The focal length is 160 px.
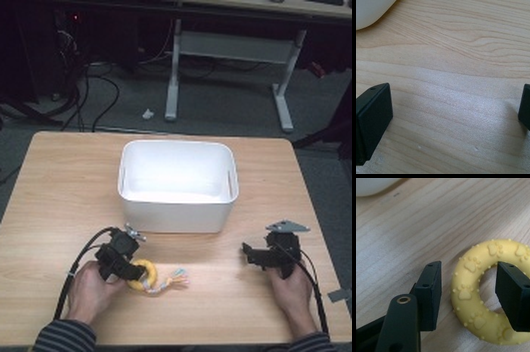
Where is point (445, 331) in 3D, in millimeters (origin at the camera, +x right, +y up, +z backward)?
(2, -49, -115)

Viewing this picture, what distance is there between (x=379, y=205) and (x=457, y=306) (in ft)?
0.32

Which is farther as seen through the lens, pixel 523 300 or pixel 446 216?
pixel 446 216

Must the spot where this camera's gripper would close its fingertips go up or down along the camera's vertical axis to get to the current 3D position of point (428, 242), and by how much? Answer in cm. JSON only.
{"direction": "up", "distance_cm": 2.5}

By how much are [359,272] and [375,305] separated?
2.7 cm

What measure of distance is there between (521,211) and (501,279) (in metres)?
0.07

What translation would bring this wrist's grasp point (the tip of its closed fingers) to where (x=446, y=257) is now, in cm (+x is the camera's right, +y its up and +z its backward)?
(-1.5, 1.3, -1.0)

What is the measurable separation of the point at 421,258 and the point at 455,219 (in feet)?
0.14

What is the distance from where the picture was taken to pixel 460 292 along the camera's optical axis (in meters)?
0.10

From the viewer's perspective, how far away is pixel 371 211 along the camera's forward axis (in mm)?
127

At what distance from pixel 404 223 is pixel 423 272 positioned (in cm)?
5.7

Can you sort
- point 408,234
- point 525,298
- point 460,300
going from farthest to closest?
point 408,234
point 460,300
point 525,298

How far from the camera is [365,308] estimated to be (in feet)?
0.38

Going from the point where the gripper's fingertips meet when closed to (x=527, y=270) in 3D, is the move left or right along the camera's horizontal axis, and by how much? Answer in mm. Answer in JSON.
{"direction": "right", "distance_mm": 33}

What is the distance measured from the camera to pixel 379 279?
0.393ft

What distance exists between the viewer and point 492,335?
0.314 feet

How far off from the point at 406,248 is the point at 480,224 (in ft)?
0.20

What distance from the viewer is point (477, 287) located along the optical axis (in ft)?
0.34

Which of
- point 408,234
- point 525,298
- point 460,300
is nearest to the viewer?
point 525,298

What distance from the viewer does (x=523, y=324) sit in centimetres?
7.0

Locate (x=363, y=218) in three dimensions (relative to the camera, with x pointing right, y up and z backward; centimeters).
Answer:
(-6.1, 3.6, -12.6)

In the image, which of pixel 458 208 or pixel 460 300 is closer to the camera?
pixel 460 300

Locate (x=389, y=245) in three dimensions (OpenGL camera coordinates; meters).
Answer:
(-0.040, 0.015, -0.123)

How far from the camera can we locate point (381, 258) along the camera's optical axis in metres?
0.12

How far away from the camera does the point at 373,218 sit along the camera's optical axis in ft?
0.41

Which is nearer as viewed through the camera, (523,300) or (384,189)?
(523,300)

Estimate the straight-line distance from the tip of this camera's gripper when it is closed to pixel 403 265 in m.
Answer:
0.05
